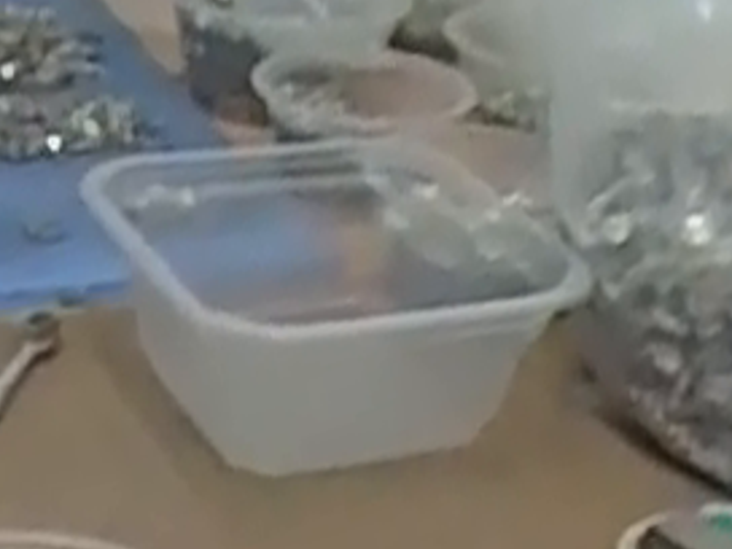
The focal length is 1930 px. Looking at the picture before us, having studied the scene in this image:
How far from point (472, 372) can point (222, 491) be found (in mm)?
108

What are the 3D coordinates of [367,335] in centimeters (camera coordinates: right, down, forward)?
(0.1, 2.3, 73.0)

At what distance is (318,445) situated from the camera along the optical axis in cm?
77.1

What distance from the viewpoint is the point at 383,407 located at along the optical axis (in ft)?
2.494

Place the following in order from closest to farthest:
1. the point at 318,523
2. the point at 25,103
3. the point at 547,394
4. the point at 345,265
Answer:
the point at 318,523 < the point at 547,394 < the point at 345,265 < the point at 25,103

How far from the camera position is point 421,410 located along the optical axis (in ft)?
2.506

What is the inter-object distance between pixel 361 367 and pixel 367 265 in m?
0.195

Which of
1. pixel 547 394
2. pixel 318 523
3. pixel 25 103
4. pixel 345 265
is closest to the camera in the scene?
pixel 318 523

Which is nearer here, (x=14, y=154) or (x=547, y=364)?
(x=547, y=364)

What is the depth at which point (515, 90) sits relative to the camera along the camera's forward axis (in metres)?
1.075

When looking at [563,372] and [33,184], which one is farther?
[33,184]

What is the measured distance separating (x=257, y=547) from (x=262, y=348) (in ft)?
0.246

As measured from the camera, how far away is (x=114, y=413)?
0.779 meters

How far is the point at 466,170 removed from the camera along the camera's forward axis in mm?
965

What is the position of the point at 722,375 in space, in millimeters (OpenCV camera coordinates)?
(137, 39, 743)

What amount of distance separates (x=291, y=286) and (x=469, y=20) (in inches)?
10.84

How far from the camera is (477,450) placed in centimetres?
77.4

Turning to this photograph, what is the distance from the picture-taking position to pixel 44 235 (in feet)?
2.949

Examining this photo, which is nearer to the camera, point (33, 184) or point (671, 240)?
point (671, 240)

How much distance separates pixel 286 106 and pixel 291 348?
32.7cm

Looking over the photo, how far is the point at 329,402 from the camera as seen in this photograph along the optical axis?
29.77 inches

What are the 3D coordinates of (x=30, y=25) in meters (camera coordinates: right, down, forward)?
(-0.197, -0.146, 1.129)
